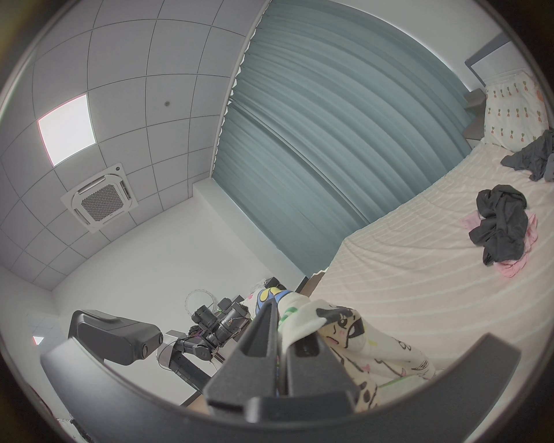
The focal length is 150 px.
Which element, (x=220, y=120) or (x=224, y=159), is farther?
(x=224, y=159)

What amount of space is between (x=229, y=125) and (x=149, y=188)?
1.652 metres

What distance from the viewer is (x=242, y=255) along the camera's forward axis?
276.6 centimetres

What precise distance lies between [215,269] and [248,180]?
5.437 feet

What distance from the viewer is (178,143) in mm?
1805

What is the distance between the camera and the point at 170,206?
269.1cm

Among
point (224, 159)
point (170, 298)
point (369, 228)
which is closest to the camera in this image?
point (369, 228)

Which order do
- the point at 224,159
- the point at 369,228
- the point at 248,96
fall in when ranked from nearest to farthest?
1. the point at 369,228
2. the point at 248,96
3. the point at 224,159

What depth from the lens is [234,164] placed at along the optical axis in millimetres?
2414

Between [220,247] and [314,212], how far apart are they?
1837 millimetres

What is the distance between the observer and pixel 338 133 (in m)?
1.280

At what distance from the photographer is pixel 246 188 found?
252.5cm

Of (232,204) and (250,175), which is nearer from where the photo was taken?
(250,175)

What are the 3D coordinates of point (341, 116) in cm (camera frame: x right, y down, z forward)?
(62.1, -100.4, 117.4)

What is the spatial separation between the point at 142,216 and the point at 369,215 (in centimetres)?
362.0

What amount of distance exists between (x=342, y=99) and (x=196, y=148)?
7.380 feet

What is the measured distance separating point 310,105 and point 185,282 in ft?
10.000

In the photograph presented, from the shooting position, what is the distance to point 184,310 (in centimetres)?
195.4

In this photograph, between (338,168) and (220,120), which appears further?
(220,120)

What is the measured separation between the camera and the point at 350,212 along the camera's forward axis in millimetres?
1616

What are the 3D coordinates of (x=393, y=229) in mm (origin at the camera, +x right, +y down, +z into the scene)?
(863, 58, 931)

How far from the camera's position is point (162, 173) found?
1988mm

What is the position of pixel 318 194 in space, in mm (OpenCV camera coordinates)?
(514, -335, 1764)
